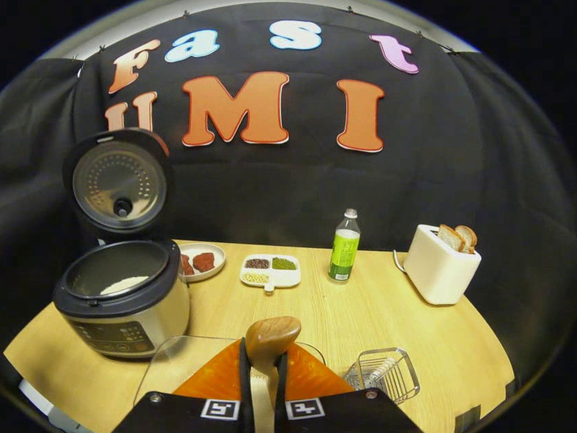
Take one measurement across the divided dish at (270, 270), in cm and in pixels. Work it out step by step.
Real size ~ 16.6 cm
Opposite edges: (240, 272), (300, 272)
Apparent size = 300 - 240 = 60 px
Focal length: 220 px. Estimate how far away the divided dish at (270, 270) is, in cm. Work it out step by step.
Depth = focal length * real size / apparent size = 220 * 16.6 / 60 = 60.9 cm
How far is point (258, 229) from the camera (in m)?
0.820
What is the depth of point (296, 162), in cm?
68.9
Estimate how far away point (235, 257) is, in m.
0.702
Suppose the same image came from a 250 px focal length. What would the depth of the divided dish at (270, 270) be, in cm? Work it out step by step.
Depth = focal length * real size / apparent size = 250 * 16.6 / 60 = 69.2 cm
